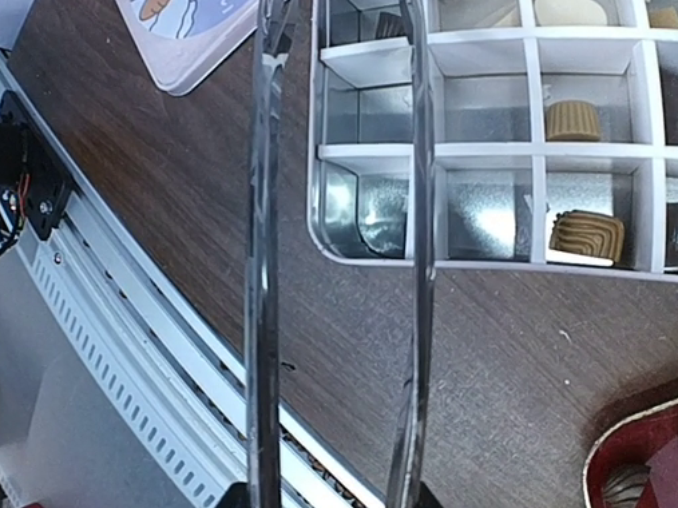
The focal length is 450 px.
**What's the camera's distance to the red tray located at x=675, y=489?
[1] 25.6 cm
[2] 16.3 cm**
2

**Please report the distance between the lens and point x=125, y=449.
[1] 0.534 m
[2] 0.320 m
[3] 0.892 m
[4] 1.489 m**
2

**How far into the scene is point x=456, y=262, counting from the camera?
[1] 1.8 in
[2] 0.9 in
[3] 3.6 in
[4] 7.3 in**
4

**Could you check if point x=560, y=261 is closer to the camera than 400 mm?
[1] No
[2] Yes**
2

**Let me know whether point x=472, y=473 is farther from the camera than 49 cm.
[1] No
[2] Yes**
1

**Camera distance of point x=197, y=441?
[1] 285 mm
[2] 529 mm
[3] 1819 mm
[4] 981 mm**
1

